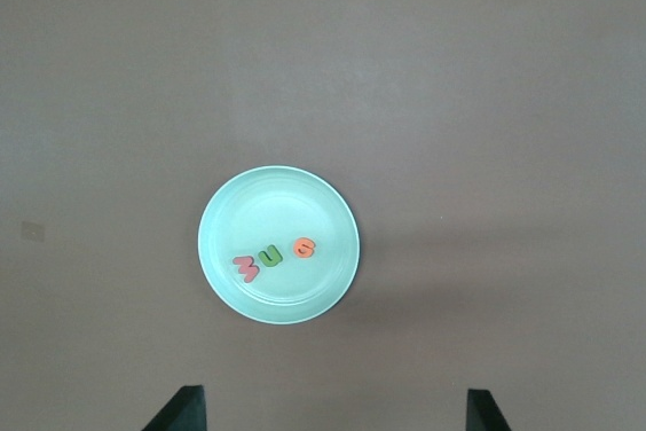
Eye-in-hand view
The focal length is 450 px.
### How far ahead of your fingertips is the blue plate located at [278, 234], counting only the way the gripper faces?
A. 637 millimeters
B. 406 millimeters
B. 406 millimeters

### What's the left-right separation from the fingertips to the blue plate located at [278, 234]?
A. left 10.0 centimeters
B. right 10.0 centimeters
A. left 10.0 centimeters

